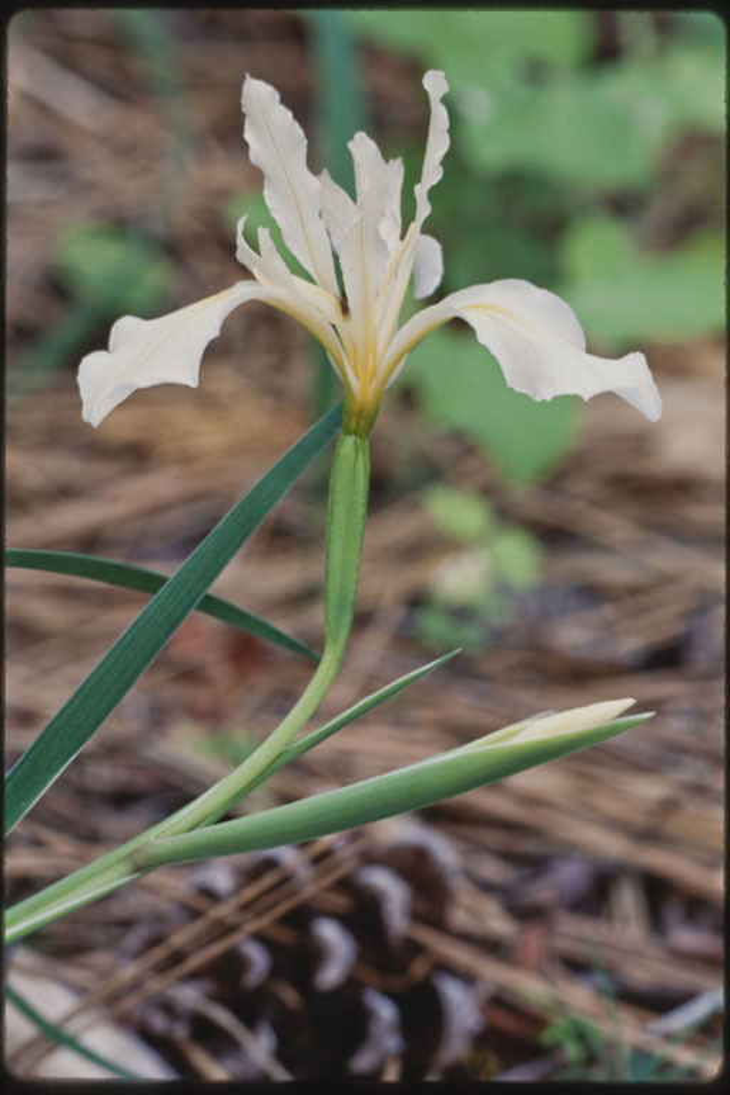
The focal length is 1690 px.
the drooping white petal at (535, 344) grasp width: 15mm
